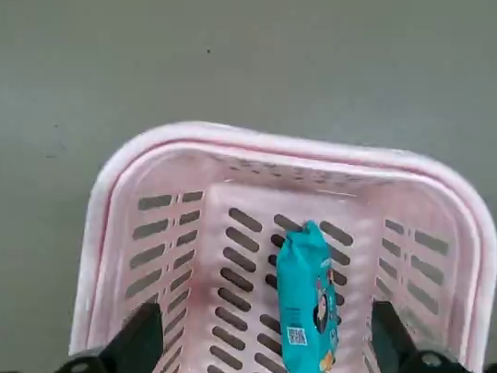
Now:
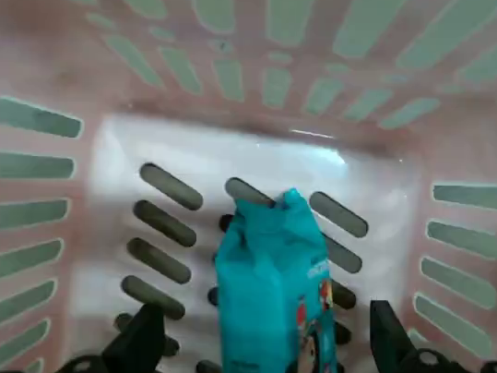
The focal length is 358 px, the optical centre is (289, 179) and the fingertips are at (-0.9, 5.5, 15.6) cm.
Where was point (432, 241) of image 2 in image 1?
[383, 248]
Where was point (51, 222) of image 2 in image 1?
[191, 242]
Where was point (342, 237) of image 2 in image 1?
[338, 245]
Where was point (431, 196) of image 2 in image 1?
[383, 224]
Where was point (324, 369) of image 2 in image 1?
[330, 314]
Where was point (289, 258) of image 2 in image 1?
[312, 257]
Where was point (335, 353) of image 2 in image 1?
[335, 307]
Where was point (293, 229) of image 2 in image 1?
[313, 243]
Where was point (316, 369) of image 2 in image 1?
[326, 314]
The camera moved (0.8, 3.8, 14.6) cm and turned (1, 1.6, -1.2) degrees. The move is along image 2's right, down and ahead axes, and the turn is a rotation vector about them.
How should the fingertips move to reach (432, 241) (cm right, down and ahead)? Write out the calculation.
Match in image 1: (383, 248)
Lens distortion: small
Corrected for the turn = (383, 248) rotated by (-1, -1.6, 1.2) degrees = (371, 256)
Disparity in x = 371 - 432 = -61 px
Pixels from centre = 371 - 289 = 82 px
Depth = (focal length × move right - pixels from centre × move ahead) / disparity = (358 × 0.8 - 82 × 14.6) / (-61) = (286.4 - 1197.2) / (-61) = -910.8 / (-61) = 14.9 cm
Right of the camera = (x - centre x) × depth / focal length = (432 - 289) × 14.9 / 358 = 6.0 cm
Down from the camera = (y - centre y) × depth / focal length = (241 - 179) × 14.9 / 358 = 2.6 cm
From the fingertips = (right, down, depth) - fingertips = (6.0, 2.6, 14.9) - (-0.9, 5.5, 15.6) = (6.9, -2.9, -0.7) cm
Between the fingers? no
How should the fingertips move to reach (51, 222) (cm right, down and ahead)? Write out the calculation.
Match in image 1: (191, 242)
Lens distortion: small
Corrected for the turn = (191, 242) rotated by (-1, -1.6, 1.2) degrees = (178, 247)
Disparity in x = 178 - 51 = 127 px
Pixels from centre = 178 - 289 = -111 px
Depth = (focal length × move right - pixels from centre × move ahead) / disparity = (358 × 0.8 - (-111) × 14.6) / 127 = (286.4 - (-1620.6)) / 127 = 1907 / 127 = 15.0 cm
Right of the camera = (x - centre x) × depth / focal length = (51 - 289) × 15.0 / 358 = -10.0 cm
Down from the camera = (y - centre y) × depth / focal length = (222 - 179) × 15.0 / 358 = 1.8 cm
From the fingertips = (right, down, depth) - fingertips = (-10.0, 1.8, 15.0) - (-0.9, 5.5, 15.6) = (-9.1, -3.7, -0.6) cm
Between the fingers? no
